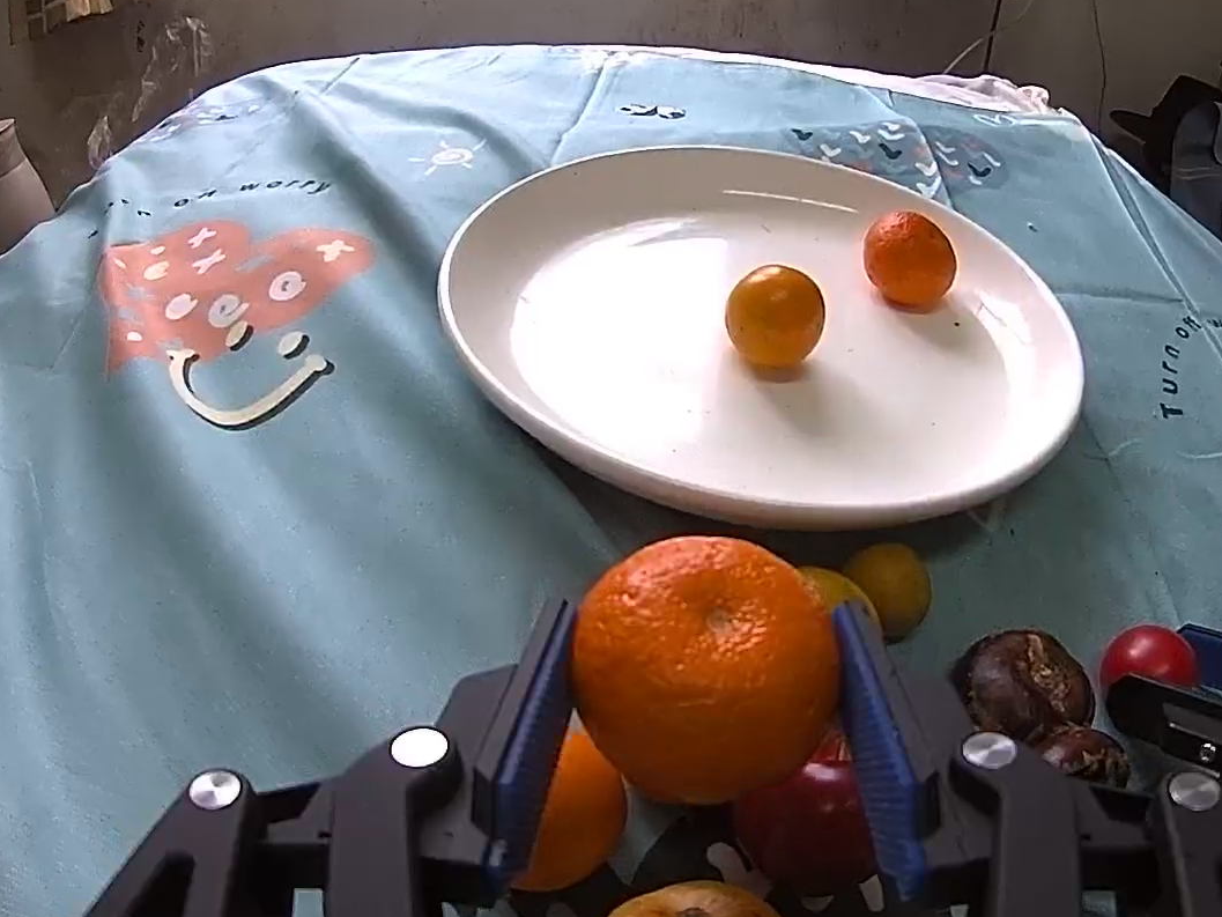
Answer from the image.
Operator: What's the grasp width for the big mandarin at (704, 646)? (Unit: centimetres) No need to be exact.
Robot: about 4 centimetres
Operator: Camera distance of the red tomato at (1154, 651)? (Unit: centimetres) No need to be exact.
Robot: about 17 centimetres
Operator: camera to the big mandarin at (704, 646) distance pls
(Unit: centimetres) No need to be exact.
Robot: about 10 centimetres
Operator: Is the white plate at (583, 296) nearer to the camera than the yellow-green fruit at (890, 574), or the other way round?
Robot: the yellow-green fruit
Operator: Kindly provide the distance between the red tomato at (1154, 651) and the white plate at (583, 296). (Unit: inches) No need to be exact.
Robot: about 10 inches
